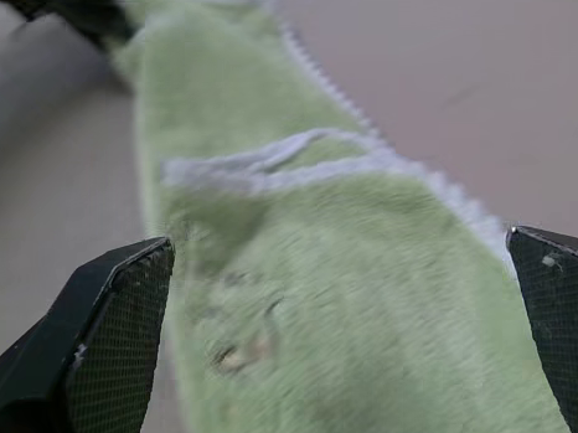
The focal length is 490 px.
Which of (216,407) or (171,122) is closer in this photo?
(216,407)

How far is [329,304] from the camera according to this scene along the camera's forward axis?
165 millimetres

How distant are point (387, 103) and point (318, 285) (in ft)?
0.420

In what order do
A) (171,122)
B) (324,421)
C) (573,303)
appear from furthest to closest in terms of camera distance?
(171,122), (324,421), (573,303)

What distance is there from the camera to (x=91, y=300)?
0.069m

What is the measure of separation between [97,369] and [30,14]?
289 millimetres

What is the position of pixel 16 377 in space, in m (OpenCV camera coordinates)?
(-0.033, 0.019, 0.058)

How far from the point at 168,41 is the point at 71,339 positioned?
0.800ft

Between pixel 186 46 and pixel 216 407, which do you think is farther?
pixel 186 46

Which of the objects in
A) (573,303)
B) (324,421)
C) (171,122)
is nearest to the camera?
(573,303)

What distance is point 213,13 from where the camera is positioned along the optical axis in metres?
0.300

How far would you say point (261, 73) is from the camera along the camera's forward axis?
0.267 m

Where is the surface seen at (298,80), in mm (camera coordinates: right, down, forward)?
(5, -74, 265)

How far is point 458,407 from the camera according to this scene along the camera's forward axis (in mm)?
141

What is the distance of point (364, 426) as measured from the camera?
0.462ft

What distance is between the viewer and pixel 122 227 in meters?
0.222

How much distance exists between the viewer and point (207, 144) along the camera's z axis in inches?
9.02

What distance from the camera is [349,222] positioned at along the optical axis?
192 mm

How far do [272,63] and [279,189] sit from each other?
10.3cm

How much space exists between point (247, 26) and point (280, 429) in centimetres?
24.0

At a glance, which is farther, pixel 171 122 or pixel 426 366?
pixel 171 122

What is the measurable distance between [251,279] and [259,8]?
20.6 cm

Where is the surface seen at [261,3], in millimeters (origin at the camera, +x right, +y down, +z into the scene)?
(-18, -137, 314)
